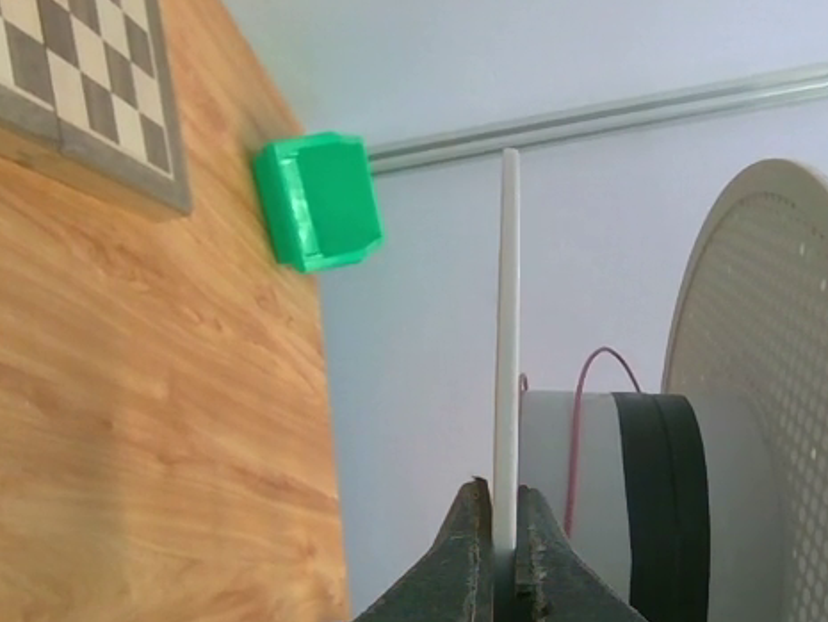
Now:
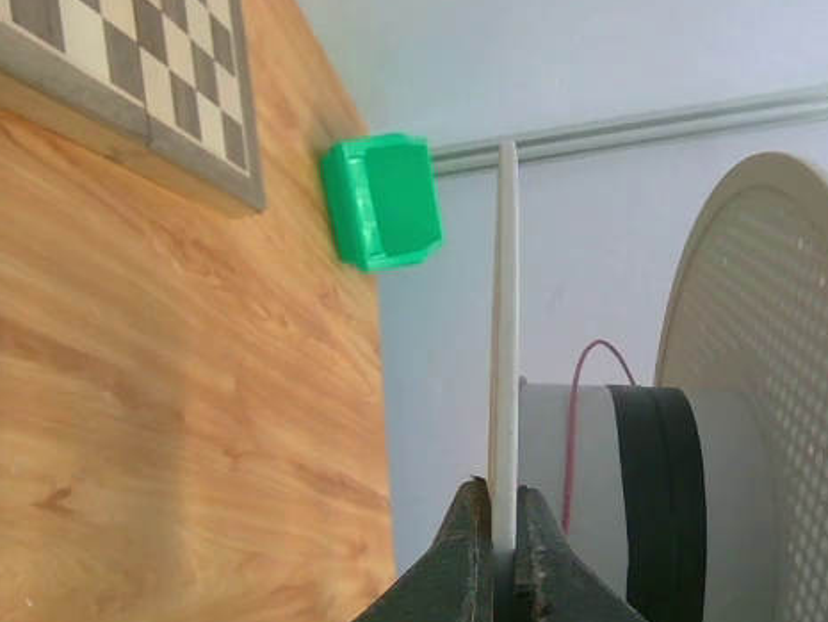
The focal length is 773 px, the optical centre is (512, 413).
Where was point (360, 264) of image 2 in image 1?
[298, 265]
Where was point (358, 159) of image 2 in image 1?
[291, 159]
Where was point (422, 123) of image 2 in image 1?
[357, 122]
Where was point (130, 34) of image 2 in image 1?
[36, 36]
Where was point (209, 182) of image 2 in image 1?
[129, 186]
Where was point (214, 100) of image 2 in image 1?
[132, 102]
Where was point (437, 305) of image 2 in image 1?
[380, 304]
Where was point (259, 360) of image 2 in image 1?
[192, 365]
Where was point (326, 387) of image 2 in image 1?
[267, 390]
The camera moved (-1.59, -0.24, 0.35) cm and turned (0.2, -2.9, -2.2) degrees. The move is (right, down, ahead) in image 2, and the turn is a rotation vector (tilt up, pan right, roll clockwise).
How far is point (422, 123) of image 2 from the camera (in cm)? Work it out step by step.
Same point in image 1: (357, 122)
Lens distortion: small
With the camera's turn undone = (357, 122) rotated by (-0.2, 2.9, 2.2) degrees = (409, 123)
Parallax in x = 409 - 422 = -13 px
Pixels from centre = 409 - 512 = -103 px
Depth = (focal length · move right - pixels from centre · move ahead) / parallax = (773 · (-1.59) - (-103) · 0.35) / (-13) = (-1229.07 - (-36.05)) / (-13) = -1193.02 / (-13) = 91.8 cm
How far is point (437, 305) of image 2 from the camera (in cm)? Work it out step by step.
Same point in image 1: (380, 304)
Lens distortion: small
With the camera's turn undone = (380, 304) rotated by (-0.2, 2.9, 2.2) degrees = (424, 303)
Parallax in x = 424 - 437 = -13 px
Pixels from centre = 424 - 512 = -88 px
Depth = (focal length · move right - pixels from centre · move ahead) / parallax = (773 · (-1.59) - (-88) · 0.35) / (-13) = (-1229.07 - (-30.8)) / (-13) = -1198.27 / (-13) = 92.2 cm
